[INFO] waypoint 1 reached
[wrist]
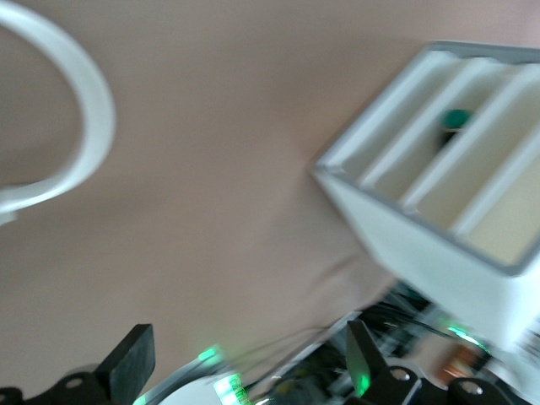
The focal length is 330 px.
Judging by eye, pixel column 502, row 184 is 37.3 centimetres from the camera.
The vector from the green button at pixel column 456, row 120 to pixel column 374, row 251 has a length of 28.8 centimetres.
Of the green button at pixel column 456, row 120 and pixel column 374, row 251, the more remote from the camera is pixel column 374, row 251.
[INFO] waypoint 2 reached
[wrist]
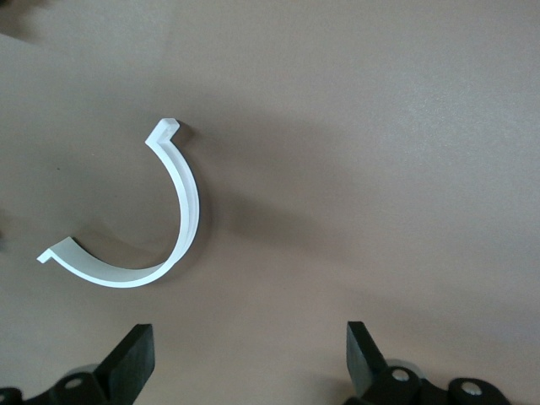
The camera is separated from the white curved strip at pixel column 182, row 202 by 27.4 centimetres.
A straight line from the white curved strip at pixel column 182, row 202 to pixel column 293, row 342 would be 17.4 centimetres long.
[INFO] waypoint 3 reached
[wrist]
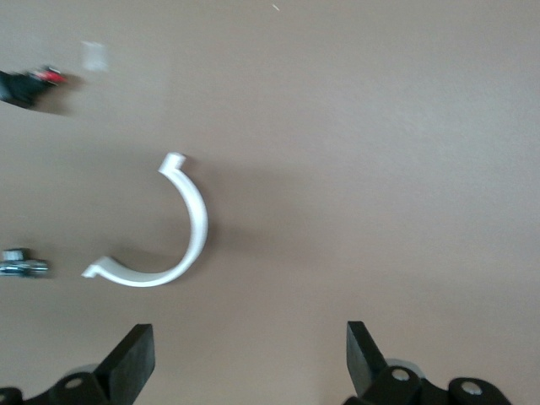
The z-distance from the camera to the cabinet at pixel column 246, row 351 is 43.2 centimetres.
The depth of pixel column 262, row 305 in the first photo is 60.0 centimetres.
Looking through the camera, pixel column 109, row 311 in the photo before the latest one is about 34.6 centimetres away.
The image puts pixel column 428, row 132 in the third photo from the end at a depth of 47.3 centimetres.
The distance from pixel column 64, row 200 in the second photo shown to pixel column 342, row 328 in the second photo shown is 29.6 centimetres.
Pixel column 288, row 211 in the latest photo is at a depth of 39.2 centimetres.
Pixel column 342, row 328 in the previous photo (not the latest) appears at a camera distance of 30.9 centimetres.
